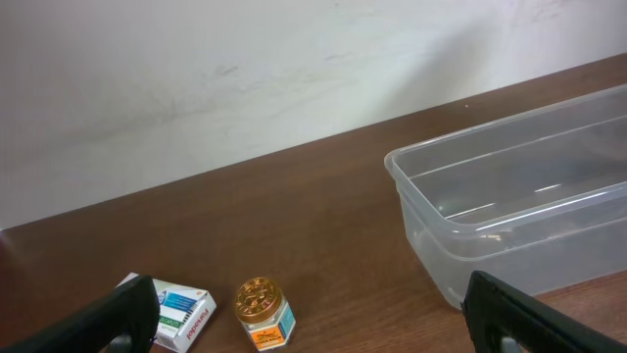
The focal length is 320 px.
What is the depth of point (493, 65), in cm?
62.8
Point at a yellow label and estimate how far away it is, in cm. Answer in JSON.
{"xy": [266, 337], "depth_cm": 26.2}
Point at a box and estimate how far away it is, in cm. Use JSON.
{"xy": [186, 302], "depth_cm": 30.2}
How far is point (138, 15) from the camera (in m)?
0.49
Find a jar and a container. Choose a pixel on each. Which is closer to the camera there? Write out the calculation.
Jar: pixel (262, 305), depth ≈ 25.3 cm
Container: pixel (512, 185), depth ≈ 34.7 cm
Depths: 25.3 < 34.7
Closer: jar
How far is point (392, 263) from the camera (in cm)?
32.7
